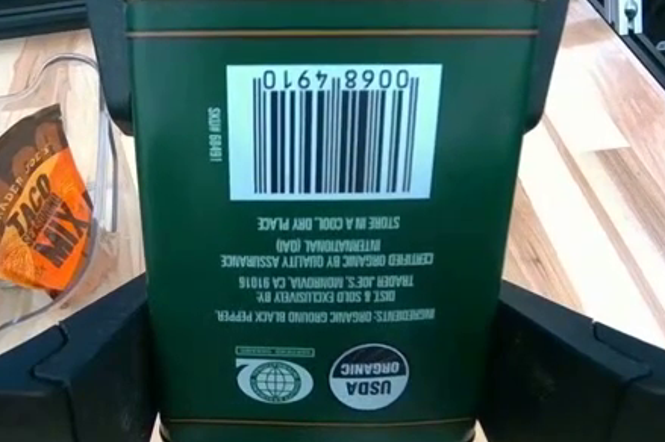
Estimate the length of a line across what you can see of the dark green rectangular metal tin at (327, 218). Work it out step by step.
Real size ≈ 5.3 cm
Endpoints: (143, 218), (508, 218)
Apparent size = 508 − 143 = 365 px
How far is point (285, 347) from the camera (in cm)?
7.7
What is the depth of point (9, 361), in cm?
6.3
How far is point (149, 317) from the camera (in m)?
0.082
